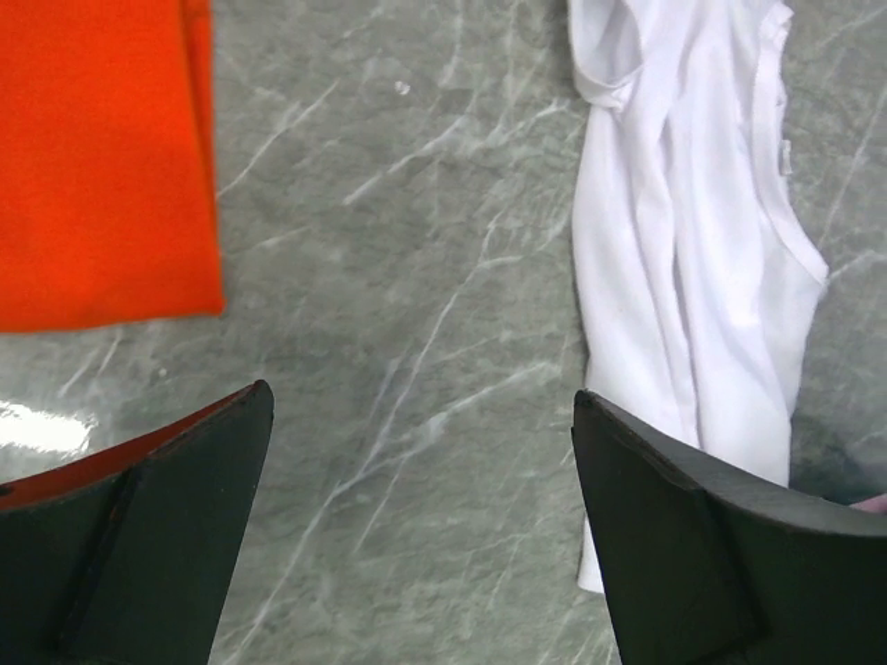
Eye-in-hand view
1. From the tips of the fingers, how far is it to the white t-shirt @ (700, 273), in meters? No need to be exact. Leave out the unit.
0.27
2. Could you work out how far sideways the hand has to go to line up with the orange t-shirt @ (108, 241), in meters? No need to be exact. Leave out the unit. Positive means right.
-0.12
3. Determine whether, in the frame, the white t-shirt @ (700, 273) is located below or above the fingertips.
above
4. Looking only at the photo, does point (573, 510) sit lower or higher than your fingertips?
lower
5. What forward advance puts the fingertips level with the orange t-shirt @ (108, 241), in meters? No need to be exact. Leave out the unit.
0.07
